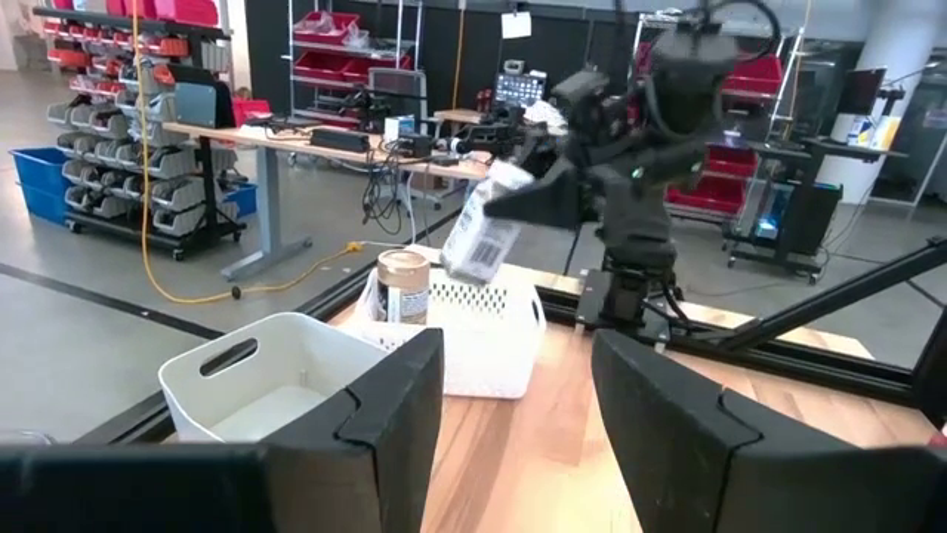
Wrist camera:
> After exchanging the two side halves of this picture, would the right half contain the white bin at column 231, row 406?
yes
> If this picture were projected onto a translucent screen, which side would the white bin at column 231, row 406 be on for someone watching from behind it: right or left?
right
